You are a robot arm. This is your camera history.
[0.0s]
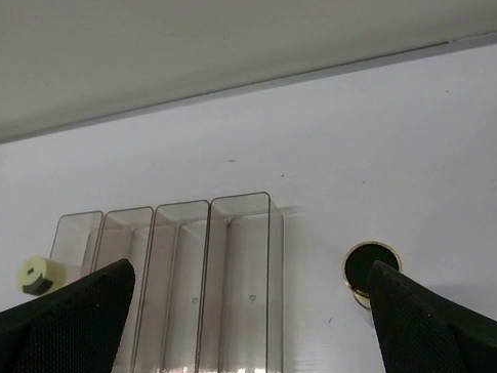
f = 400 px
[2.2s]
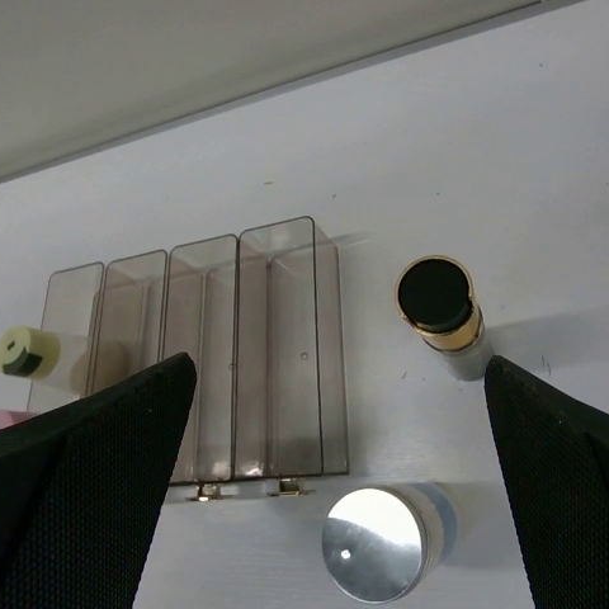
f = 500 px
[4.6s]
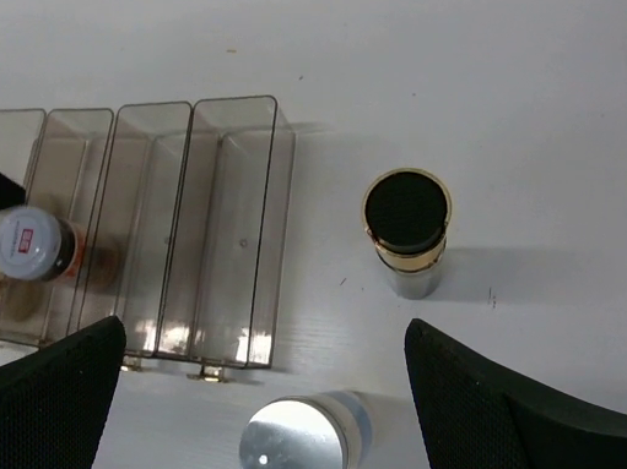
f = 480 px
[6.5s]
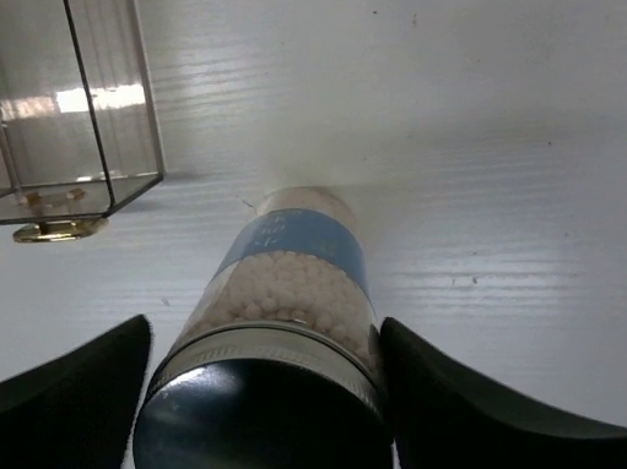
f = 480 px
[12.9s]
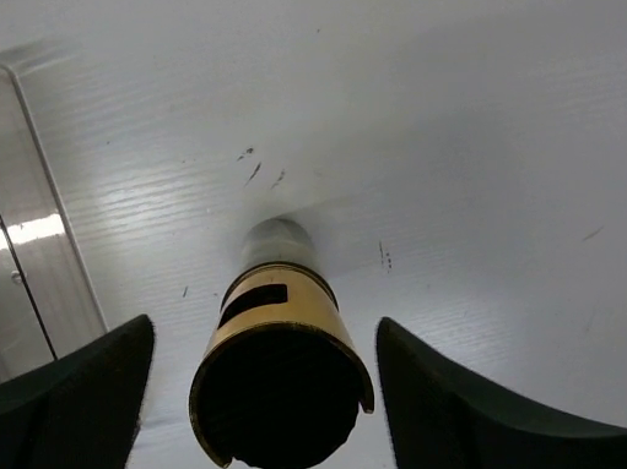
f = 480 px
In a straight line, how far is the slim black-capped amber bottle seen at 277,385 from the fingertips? 0.039m.
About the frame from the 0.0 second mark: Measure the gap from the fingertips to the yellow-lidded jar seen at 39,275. 0.422m.
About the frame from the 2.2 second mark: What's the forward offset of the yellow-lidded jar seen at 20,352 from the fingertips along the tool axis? 0.169m.
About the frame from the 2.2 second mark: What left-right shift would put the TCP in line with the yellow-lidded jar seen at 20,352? 0.301m left.
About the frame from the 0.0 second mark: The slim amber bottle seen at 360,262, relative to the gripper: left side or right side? Right.
